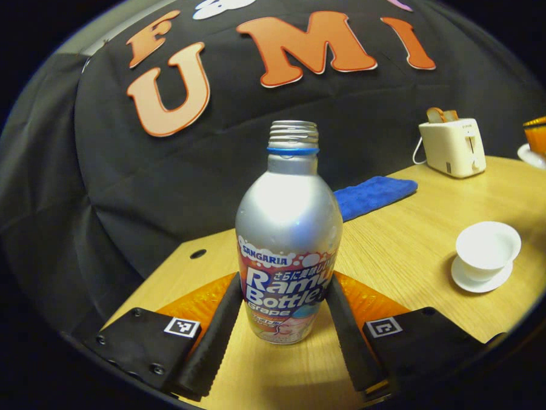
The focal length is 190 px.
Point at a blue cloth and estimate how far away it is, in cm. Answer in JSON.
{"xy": [380, 190], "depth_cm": 42.9}
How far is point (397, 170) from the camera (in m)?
0.568
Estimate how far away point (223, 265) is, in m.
0.362
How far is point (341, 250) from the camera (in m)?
0.296
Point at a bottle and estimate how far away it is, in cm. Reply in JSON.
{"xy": [289, 216], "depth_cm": 8.1}
